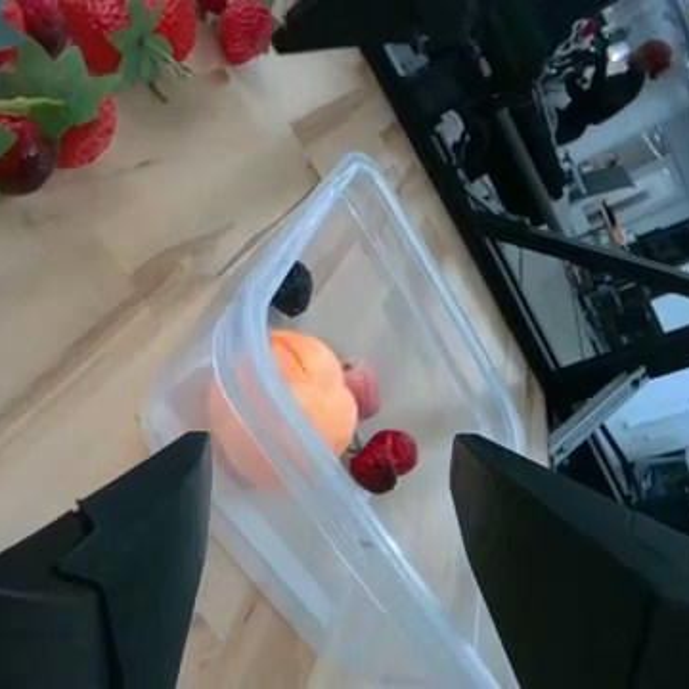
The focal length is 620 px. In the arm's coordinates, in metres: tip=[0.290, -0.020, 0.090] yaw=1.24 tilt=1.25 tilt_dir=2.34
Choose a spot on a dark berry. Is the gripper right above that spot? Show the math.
Dark berry: pixel (18, 171)
Where the gripper would land: (13, 567)
Offset right in the picture: about -0.042 m
Offset up in the picture: about 0.099 m
Picture right, in the arm's axes = (cos(yaw), sin(yaw)) = (cos(1.24), sin(1.24)) = (0.325, 0.946)
Picture up, in the arm's axes = (-sin(yaw), cos(yaw)) = (-0.946, 0.325)
Move = offset right * picture right + offset up * picture up = -0.042 * (0.325, 0.946) + 0.099 * (-0.946, 0.325) = (-0.107, -0.008) m
Target = tip + move = (0.290, -0.020) + (-0.107, -0.008) = (0.183, -0.028) m
Distance to move = sqrt((-0.107)^2 + (-0.008)^2) = 0.107 m
Lined up (within 0.02 m)? 0.107 >= 0.02, so no
